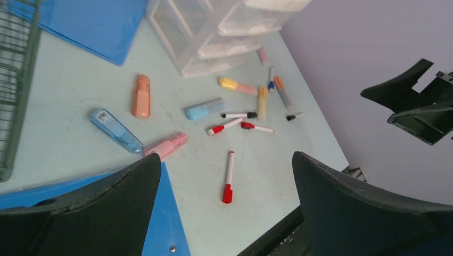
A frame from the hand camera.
With the photo rotated by two full turns, is the blue folder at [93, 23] to the right or left of the red marker at [219, 128]?
Answer:
Left
Would the blue folder survive a crop that discards everything to the right of the gripper?
Answer:
Yes
